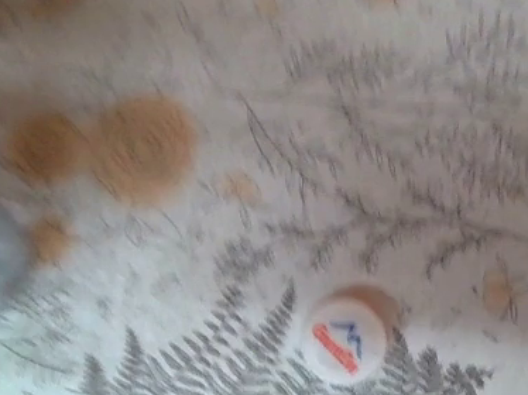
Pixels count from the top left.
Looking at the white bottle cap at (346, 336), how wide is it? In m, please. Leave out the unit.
0.031
